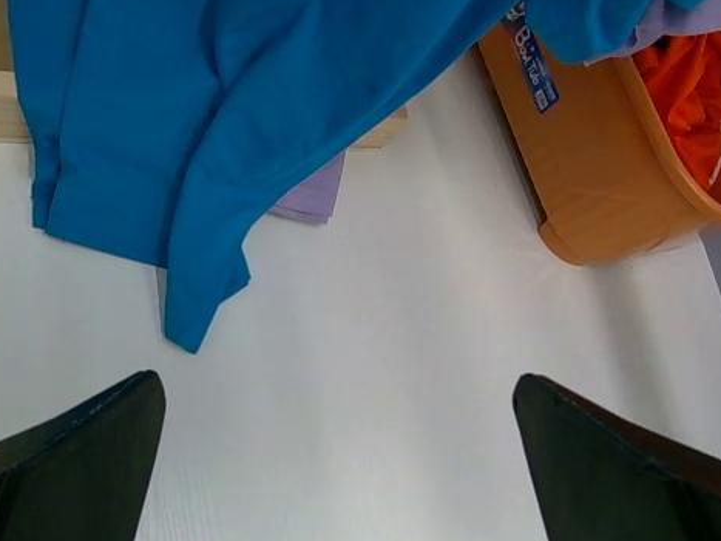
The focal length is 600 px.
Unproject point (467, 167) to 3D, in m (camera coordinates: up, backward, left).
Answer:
(0.103, -0.621, -0.108)

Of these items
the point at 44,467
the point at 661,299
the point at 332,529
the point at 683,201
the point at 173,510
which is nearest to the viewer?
the point at 44,467

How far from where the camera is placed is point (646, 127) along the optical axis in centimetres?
50.6

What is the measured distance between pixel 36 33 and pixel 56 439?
14.29 inches

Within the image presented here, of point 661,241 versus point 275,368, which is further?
point 661,241

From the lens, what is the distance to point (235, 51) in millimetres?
400

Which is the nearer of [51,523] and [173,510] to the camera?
[51,523]

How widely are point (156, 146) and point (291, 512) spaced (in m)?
0.264

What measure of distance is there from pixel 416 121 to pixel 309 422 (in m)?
0.326

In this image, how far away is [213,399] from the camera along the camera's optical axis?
1.329ft

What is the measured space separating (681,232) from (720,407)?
0.274 meters

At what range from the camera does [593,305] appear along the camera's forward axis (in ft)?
2.110

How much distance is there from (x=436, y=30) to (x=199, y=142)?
0.560ft

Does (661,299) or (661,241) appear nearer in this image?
(661,241)

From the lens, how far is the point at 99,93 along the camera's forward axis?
38.3 cm

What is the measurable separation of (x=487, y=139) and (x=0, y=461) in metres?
0.620

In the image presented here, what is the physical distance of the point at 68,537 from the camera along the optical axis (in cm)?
9.4

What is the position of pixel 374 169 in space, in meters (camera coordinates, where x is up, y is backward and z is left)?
(0.091, -0.557, -0.012)

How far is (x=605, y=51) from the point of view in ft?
1.088

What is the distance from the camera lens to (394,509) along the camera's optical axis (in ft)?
1.447

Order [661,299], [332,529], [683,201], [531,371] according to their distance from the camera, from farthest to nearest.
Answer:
[661,299] → [531,371] → [683,201] → [332,529]

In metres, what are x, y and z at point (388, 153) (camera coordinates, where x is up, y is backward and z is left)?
(0.108, -0.573, -0.026)

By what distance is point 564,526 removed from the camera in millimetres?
117
